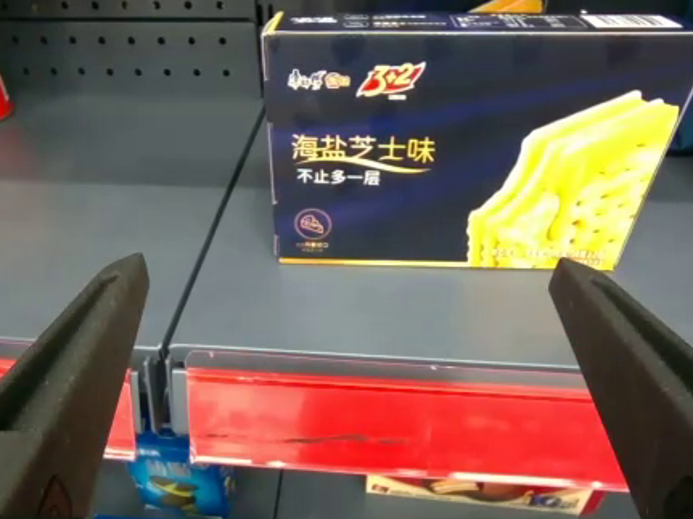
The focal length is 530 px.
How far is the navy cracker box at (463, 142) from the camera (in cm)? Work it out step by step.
Physical span ≈ 16.2 cm
Opposite edges: (270, 142), (668, 142)
Span in pixels = 668 - 270 = 398 px
Distance from the camera = focal length * physical span / span in pixels = 530 * 16.2 / 398 = 21.6 cm
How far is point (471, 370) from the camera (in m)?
0.207
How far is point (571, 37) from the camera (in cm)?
19.1
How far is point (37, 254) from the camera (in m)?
0.274
